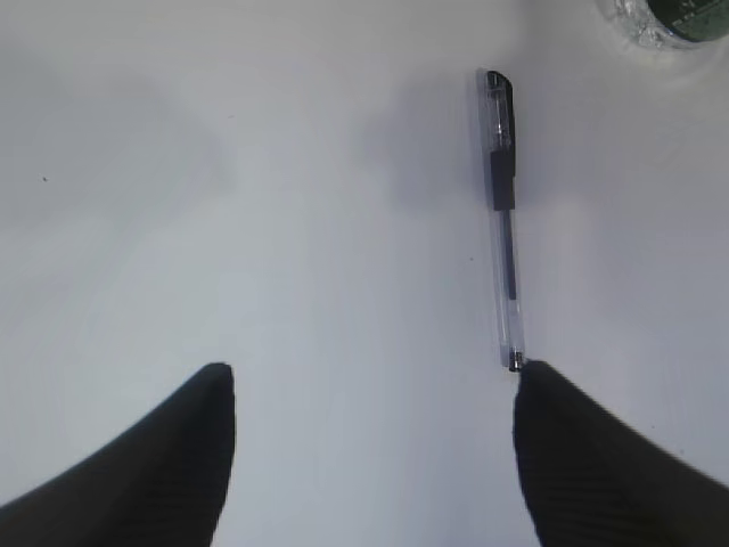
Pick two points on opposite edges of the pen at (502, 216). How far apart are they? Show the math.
Actual size ~ 15.1 cm
Edge pixels: (493, 71), (512, 370)
Size in the image = sqrt((512 - 493)**2 + (370 - 71)**2) = 300 px
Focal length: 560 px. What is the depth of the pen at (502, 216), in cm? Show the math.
Distance = focal length * actual size / size in the image = 560 * 15.1 / 300 = 28.2 cm
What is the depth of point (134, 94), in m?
0.26
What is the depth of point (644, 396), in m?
0.30
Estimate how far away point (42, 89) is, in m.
0.26
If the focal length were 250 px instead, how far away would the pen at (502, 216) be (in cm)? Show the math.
Distance = focal length * actual size / size in the image = 250 * 15.1 / 300 = 12.6 cm
